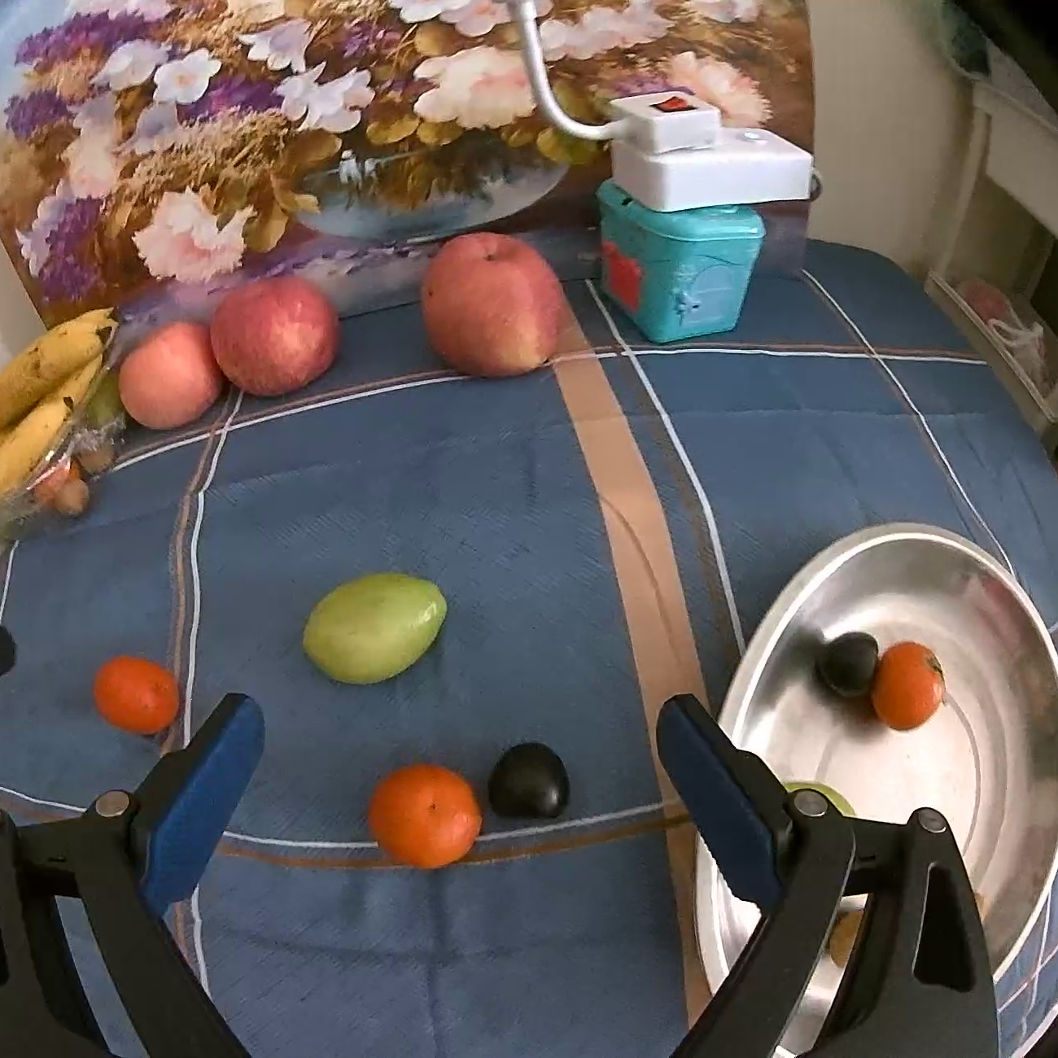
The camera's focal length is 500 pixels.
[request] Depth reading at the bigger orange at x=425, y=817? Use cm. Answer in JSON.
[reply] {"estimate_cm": 14.0}
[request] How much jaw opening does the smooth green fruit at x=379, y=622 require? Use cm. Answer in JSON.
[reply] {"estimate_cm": 4.8}
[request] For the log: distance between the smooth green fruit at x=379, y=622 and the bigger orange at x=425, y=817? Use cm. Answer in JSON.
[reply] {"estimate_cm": 6.7}
